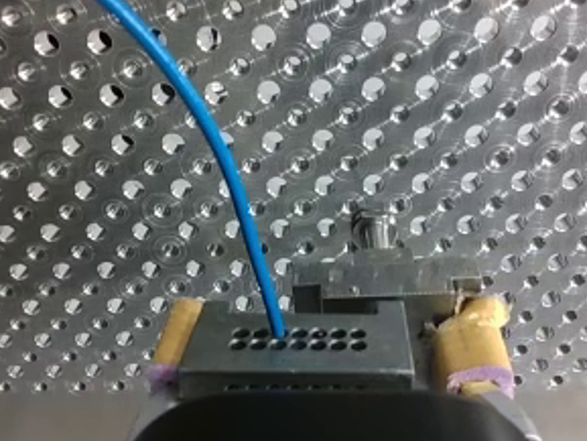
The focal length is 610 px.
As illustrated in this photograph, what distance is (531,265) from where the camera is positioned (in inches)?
10.34

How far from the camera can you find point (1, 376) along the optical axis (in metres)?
0.32

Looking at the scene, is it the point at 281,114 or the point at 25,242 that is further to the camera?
the point at 25,242

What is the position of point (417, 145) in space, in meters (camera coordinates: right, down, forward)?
(0.049, -0.030, 0.240)

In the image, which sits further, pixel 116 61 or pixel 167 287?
pixel 167 287

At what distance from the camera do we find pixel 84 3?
22.5 centimetres

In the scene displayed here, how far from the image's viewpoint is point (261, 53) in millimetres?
228

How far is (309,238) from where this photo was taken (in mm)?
265

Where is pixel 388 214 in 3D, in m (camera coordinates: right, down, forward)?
(0.040, -0.003, 0.257)

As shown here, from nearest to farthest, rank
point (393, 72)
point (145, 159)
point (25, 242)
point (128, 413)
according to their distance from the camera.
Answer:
point (393, 72)
point (145, 159)
point (25, 242)
point (128, 413)

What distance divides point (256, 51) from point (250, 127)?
0.096ft

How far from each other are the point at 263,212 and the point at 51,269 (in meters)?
0.10

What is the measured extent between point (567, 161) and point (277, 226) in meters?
0.12

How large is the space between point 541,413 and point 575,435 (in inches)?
1.00

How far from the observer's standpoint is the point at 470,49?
0.725ft

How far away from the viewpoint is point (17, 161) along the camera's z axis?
0.26 m

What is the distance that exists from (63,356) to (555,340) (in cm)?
23.8

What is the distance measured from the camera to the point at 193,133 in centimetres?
24.5

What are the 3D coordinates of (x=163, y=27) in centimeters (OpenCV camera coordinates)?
(-4.7, -7.0, 22.7)

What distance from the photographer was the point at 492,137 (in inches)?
9.29

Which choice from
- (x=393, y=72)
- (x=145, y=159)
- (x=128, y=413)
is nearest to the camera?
(x=393, y=72)
